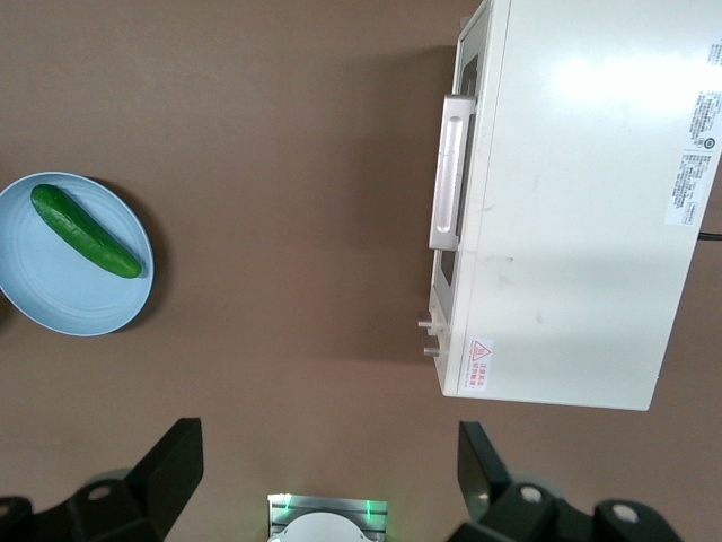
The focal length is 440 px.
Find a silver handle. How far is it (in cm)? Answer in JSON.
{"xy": [457, 106], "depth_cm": 36.4}
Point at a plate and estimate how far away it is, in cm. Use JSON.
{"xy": [56, 287], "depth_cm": 60.9}
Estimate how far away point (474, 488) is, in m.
0.12
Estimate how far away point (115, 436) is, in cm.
68.5
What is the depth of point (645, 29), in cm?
32.5
